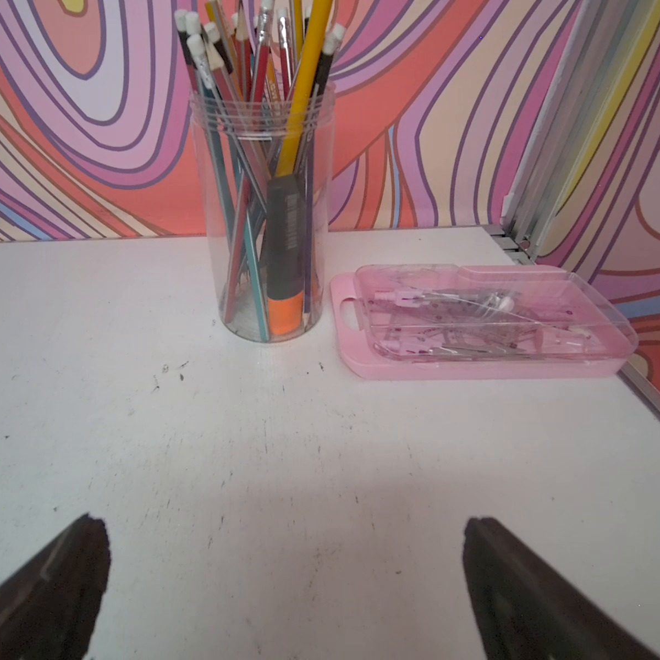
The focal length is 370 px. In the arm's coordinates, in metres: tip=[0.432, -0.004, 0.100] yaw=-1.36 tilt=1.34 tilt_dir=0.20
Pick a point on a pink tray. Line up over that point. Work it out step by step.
Pink tray: pixel (485, 319)
Going straight down, the gripper lands at: (289, 645)
Gap right in the picture ≈ 0.153 m
Gap up in the picture ≈ 0.190 m
Picture right, in the arm's axes = (cos(yaw), sin(yaw)) = (cos(-1.36), sin(-1.36)) = (0.209, -0.978)
Picture up, in the arm's axes = (-sin(yaw), cos(yaw)) = (0.978, 0.209)
Move = gap right × picture right + gap up × picture up = 0.153 × (0.209, -0.978) + 0.190 × (0.978, 0.209) = (0.218, -0.110) m
Target = tip + move = (0.432, -0.004) + (0.218, -0.110) = (0.650, -0.114) m
Length of the move = √(0.218² + (-0.110)²) = 0.244 m
Lined up before the move (within 0.02 m)? 0.244 ≥ 0.02, so no
